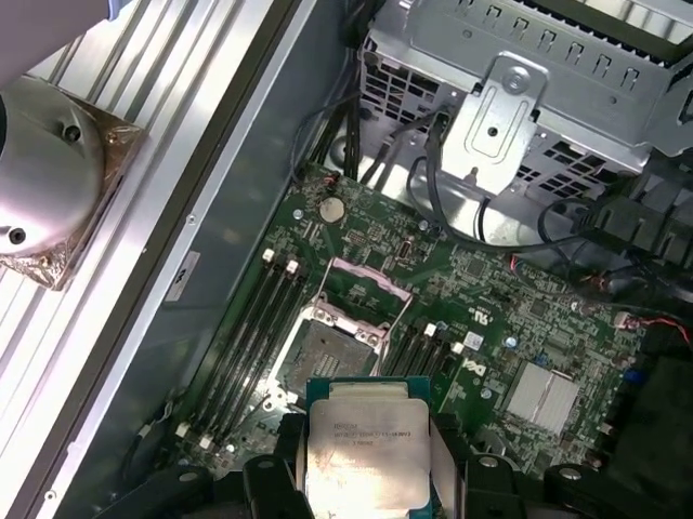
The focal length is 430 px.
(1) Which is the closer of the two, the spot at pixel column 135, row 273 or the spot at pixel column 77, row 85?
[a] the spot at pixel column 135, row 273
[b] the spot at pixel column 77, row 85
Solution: a
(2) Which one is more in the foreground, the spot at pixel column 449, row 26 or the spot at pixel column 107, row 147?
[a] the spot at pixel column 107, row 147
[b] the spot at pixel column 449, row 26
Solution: b
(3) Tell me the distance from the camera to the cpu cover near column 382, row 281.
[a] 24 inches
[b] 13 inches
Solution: b
